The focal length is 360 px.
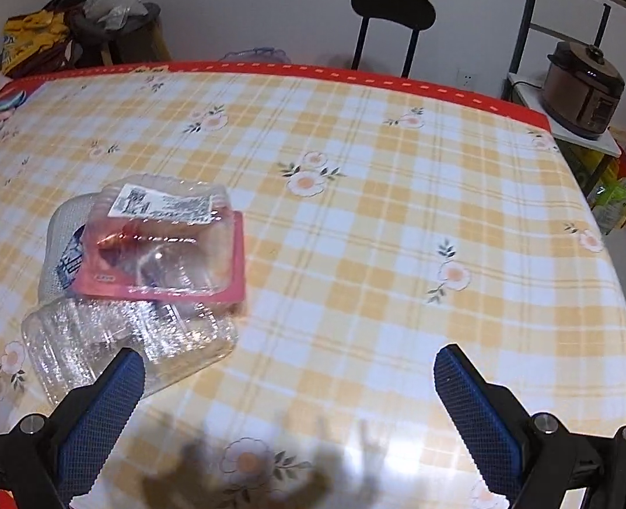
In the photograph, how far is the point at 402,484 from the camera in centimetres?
21.4

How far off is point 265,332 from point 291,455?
0.10 m

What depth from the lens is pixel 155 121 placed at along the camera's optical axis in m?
0.46

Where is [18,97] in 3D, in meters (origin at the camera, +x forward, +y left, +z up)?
(0.562, 0.675, 0.365)

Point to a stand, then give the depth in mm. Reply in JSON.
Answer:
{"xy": [530, 94], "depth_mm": 1019}

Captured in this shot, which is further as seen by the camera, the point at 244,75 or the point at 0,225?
the point at 244,75

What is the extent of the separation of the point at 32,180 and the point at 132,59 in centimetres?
109.1

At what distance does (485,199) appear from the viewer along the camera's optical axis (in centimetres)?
35.6

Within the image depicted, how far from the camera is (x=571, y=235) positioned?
30.5cm

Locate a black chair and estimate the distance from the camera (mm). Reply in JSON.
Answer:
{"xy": [391, 10], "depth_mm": 784}

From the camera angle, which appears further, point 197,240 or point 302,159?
point 302,159

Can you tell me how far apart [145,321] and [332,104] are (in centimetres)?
36.3

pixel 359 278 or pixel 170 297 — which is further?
pixel 359 278

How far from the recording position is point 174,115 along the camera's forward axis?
0.47 metres

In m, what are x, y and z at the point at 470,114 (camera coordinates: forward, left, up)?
(0.442, -0.223, 0.192)

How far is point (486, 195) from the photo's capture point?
35.9 centimetres

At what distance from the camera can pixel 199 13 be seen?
110.4 cm

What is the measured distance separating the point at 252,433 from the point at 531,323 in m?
0.25

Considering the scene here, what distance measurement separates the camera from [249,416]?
248 mm
